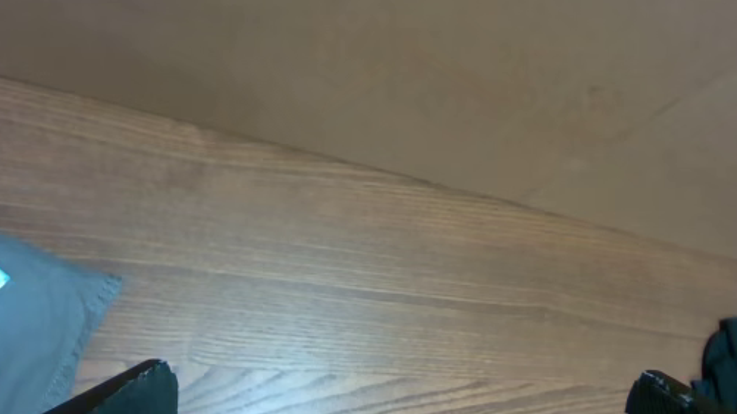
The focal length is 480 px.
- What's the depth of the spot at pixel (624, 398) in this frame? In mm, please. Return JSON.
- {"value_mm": 622}
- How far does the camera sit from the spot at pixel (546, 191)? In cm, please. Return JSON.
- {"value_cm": 65.3}
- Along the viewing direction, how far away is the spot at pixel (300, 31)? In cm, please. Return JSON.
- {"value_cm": 40.3}
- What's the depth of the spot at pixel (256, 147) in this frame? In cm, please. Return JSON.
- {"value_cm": 55.9}
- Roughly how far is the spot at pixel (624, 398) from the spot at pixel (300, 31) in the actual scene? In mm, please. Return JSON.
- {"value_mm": 618}
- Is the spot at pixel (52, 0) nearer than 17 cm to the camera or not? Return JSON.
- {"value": false}
